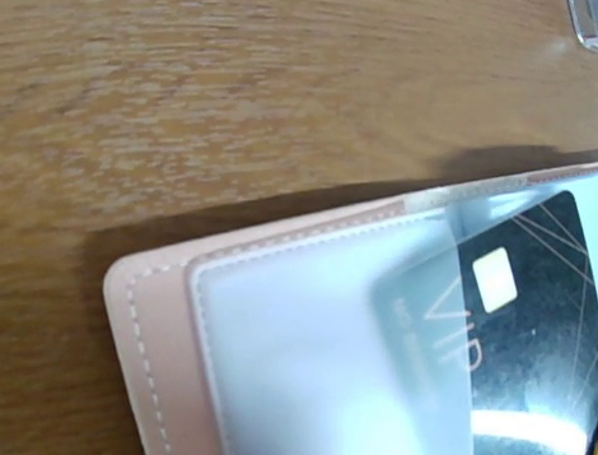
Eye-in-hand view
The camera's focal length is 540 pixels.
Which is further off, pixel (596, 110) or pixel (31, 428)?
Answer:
pixel (596, 110)
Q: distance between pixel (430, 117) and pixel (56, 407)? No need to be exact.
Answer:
0.09 m
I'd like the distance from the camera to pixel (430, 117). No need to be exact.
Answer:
0.11 m
